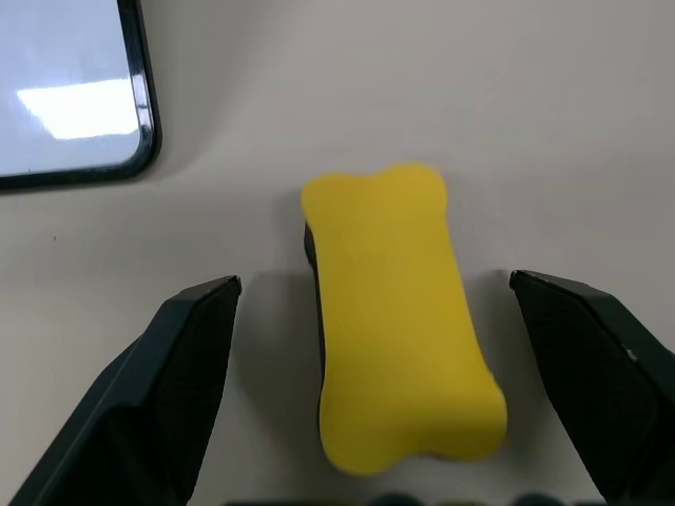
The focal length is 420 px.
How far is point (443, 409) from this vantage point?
84mm

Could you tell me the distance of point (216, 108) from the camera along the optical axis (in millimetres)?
129

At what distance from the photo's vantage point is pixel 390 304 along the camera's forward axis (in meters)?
0.094

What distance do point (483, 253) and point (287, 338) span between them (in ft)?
0.194

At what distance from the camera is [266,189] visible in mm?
125

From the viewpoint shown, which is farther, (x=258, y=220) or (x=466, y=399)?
(x=258, y=220)

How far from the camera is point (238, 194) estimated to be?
0.125 metres

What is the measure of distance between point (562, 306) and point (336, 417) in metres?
0.050

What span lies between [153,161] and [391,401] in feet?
0.311

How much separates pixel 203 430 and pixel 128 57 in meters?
0.105

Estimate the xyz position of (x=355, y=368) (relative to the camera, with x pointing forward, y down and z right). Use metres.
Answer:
(0.088, 0.024, 0.005)

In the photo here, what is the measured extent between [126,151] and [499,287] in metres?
0.113

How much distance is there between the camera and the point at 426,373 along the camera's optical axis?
0.087 m

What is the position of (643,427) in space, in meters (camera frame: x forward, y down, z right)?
(0.062, 0.026, 0.047)

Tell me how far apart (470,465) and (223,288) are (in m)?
0.072

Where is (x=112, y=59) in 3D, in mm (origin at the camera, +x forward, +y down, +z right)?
(118, -55, -63)

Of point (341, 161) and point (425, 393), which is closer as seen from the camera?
point (425, 393)

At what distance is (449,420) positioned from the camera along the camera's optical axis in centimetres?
8.4

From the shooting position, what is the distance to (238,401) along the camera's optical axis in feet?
0.334

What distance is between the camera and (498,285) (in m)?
0.114
